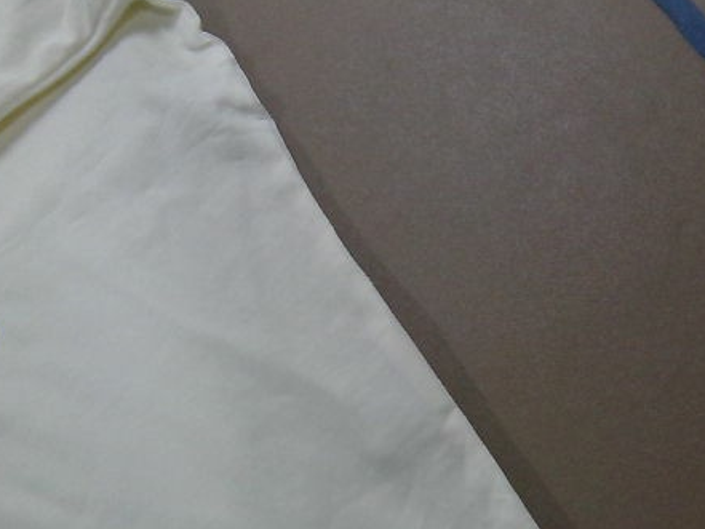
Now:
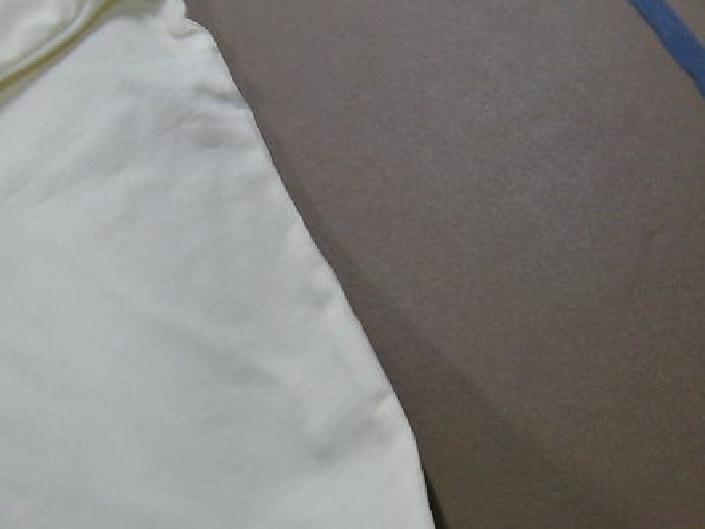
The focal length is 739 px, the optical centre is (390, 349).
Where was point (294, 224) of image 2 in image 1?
[325, 232]
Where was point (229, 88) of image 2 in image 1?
[250, 100]
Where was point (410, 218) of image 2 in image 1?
[439, 219]
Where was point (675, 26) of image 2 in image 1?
[691, 13]
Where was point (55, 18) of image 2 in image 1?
[70, 38]
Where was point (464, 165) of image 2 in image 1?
[489, 164]
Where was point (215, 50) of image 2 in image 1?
[233, 62]
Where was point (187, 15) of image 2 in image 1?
[202, 27]
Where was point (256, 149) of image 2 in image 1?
[282, 160]
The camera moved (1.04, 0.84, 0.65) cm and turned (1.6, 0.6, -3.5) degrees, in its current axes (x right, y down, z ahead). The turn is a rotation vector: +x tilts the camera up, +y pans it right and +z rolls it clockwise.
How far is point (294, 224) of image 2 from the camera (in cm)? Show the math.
Match in image 1: (325, 232)
Lens distortion: small
Without the rotation = (325, 232) rotated by (-1.6, -0.6, 3.5) degrees = (324, 249)
Shift in x = 324 - 294 = 30 px
Pixels from centre = 324 - 390 = -66 px
Depth = (focal length · move right - pixels from centre · move ahead) / shift = (739 · 1.04 - (-66) · 0.65) / 30 = (768.56 - (-42.9)) / 30 = 811.46 / 30 = 27.0 cm
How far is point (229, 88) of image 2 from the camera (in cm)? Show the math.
Match in image 1: (250, 100)
Lens distortion: small
Without the rotation = (250, 100) rotated by (-1.6, -0.6, 3.5) degrees = (258, 114)
Shift in x = 258 - 229 = 29 px
Pixels from centre = 258 - 390 = -132 px
Depth = (focal length · move right - pixels from centre · move ahead) / shift = (739 · 1.04 - (-132) · 0.65) / 29 = (768.56 - (-85.8)) / 29 = 854.36 / 29 = 29.5 cm
